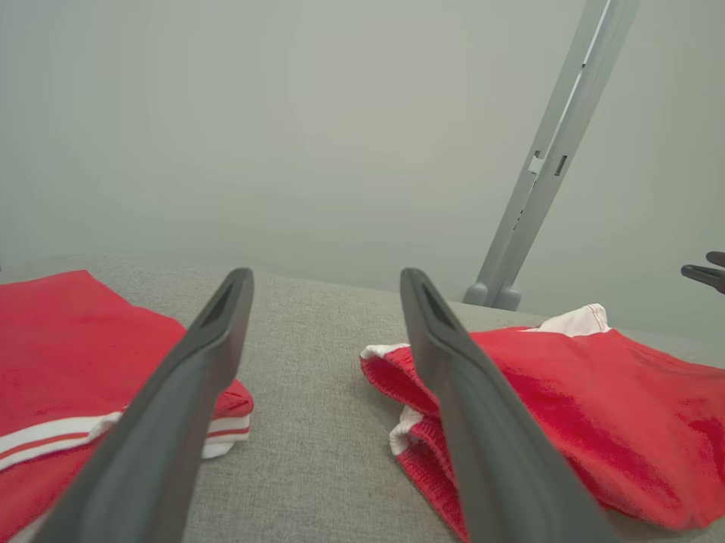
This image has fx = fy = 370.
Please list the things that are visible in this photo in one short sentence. The photo shows two gripper fingers, red and white cloth items on a grey surface, a pale wall, a slanted metallic post and part of a dark object at the right edge.
ok so the spot at [594, 135] and the garment near [624, 423], which one is further away from the camera in this shot The spot at [594, 135].
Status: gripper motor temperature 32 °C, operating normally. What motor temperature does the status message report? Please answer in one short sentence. The reported gripper motor temperature is 32 °C.
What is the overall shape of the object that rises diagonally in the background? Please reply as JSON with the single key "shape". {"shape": "long, straight and narrow"}
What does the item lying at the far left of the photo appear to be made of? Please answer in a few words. Soft woven or knitted fabric
